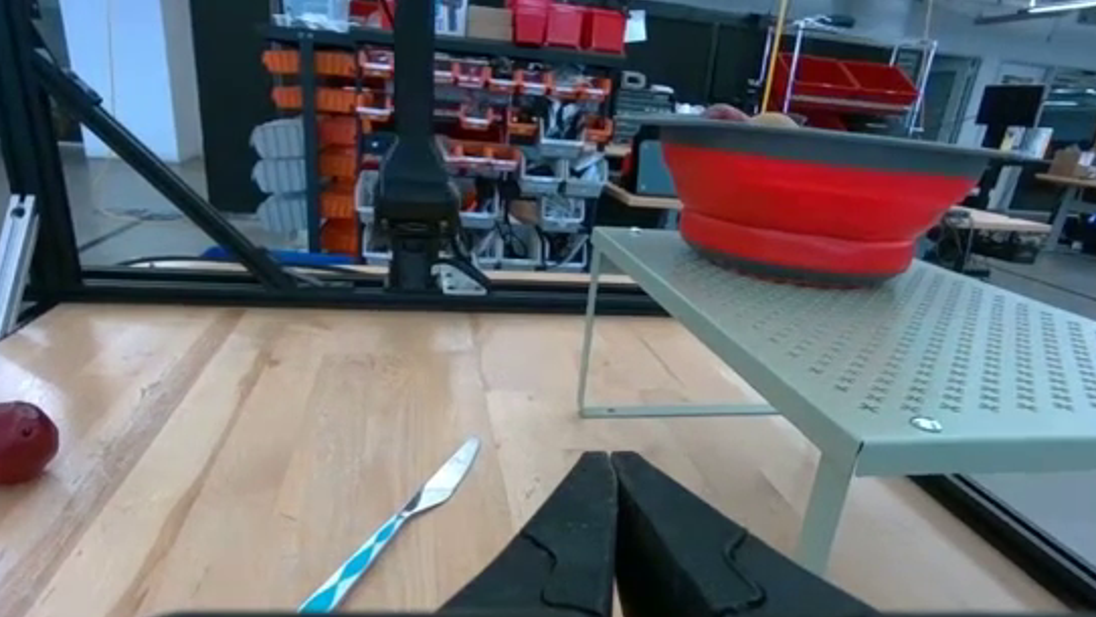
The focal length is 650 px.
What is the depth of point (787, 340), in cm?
27.7
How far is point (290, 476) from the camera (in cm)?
41.8
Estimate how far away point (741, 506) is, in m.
0.43
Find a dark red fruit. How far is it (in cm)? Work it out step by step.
Position in the image: (7, 435)
Edge pixels: (7, 403), (7, 484)
Size in the image = 484 - 403 = 81 px
True size ~ 4.7 cm
Distance from the camera = focal length * true size / size in the image = 650 * 4.7 / 81 = 37.7 cm
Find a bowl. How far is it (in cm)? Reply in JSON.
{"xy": [811, 201], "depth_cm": 33.1}
